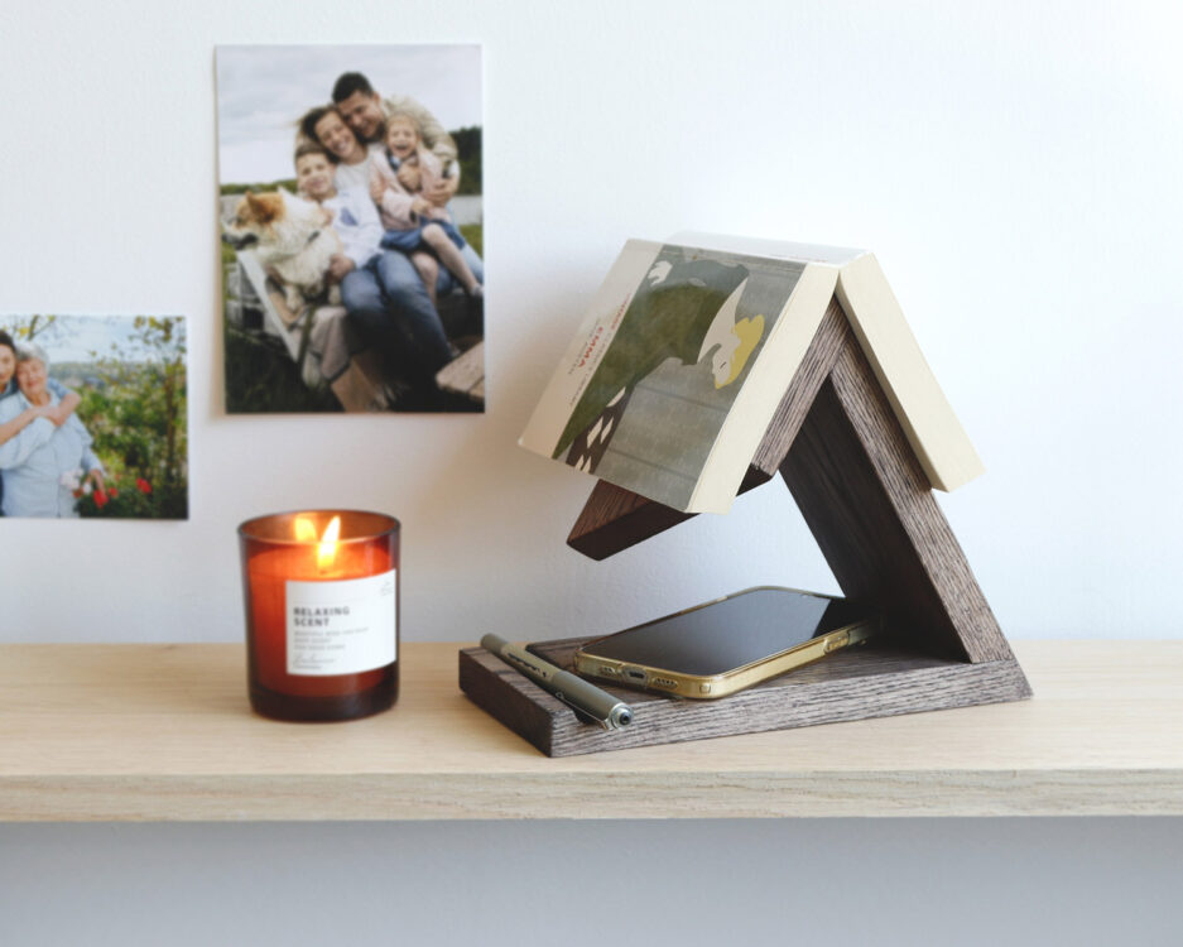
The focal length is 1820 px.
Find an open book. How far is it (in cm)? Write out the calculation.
Position in the image: (724, 366)
Edge pixels: (542, 397), (913, 344)
Size in the image = sqrt((913 - 542)^2 + (397 - 344)^2) = 375 px
Physical size: about 15.6 cm
Depth = focal length * physical size / size in the image = 1820 * 15.6 / 375 = 75.7 cm
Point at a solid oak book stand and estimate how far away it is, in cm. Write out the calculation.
Position in the image: (859, 549)
Edge pixels: (510, 726), (939, 509)
Size in the image = sqrt((939 - 510)^2 + (726 - 509)^2) = 481 px
Physical size: about 20.7 cm
Depth = focal length * physical size / size in the image = 1820 * 20.7 / 481 = 78.3 cm
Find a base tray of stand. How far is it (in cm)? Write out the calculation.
Position in the image: (748, 708)
Edge pixels: (470, 698), (1025, 683)
Size in the image = sqrt((1025 - 470)^2 + (698 - 683)^2) = 555 px
Physical size: about 23.5 cm
Depth = focal length * physical size / size in the image = 1820 * 23.5 / 555 = 77.1 cm
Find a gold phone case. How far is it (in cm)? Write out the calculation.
Position in the image: (726, 678)
Edge pixels: (580, 673), (878, 628)
Size in the image = sqrt((878 - 580)^2 + (673 - 628)^2) = 301 px
Physical size: about 12.7 cm
Depth = focal length * physical size / size in the image = 1820 * 12.7 / 301 = 76.8 cm
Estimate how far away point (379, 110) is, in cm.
85.1
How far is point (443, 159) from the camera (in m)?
0.855
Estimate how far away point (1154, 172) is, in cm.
87.5
